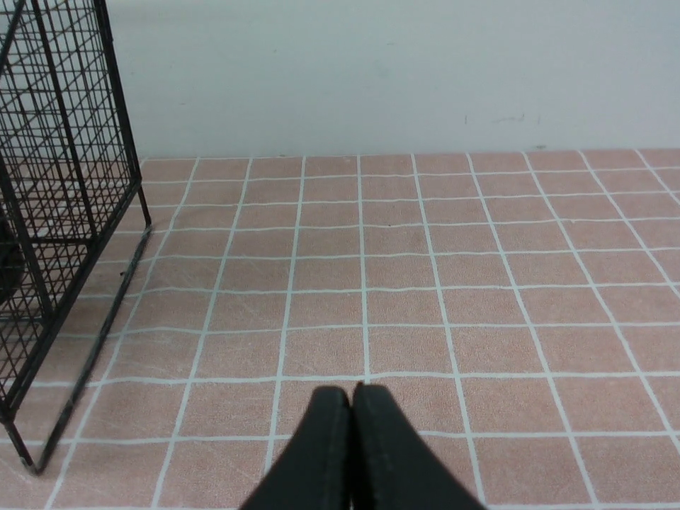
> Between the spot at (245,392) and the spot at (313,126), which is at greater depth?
spot at (313,126)
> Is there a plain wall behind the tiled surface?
Yes, there is.
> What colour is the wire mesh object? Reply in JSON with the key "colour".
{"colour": "black"}
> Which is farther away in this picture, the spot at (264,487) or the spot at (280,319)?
spot at (280,319)
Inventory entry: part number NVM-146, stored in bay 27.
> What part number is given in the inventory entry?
The part number is NVM-146.
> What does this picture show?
A tiled surface with pale grout lines in front of a plain light wall, with a black wire mesh object at the left and dark gripper fingers at the bottom.
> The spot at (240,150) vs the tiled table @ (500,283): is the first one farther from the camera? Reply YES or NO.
YES
